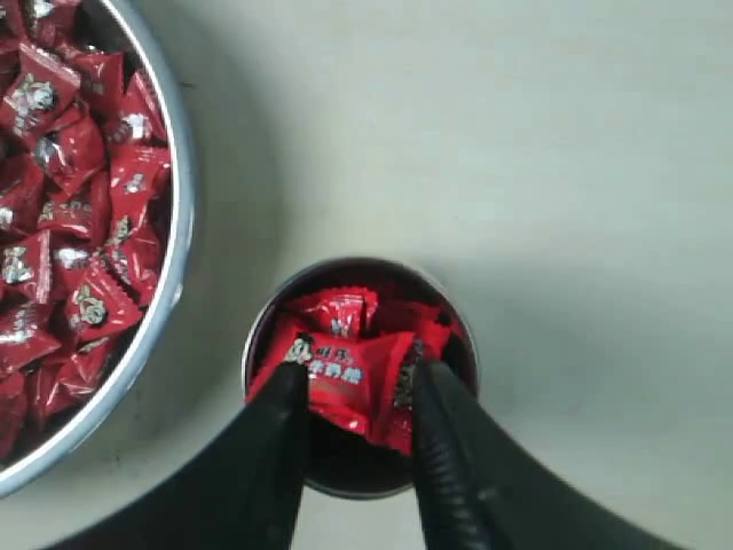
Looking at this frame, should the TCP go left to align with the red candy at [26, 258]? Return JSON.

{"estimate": true}

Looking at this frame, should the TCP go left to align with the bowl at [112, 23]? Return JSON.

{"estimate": true}

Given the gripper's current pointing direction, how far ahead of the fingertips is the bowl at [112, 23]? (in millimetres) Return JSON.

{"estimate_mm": 129}

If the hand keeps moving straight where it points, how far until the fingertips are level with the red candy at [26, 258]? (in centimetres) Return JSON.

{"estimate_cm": 10.6}

